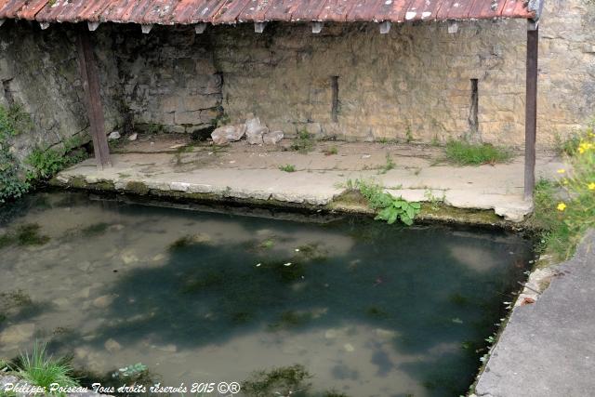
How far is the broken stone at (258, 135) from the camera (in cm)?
1057.0
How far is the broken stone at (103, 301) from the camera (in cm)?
696.1
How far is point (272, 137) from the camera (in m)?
10.500
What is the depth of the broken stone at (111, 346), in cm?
626.6
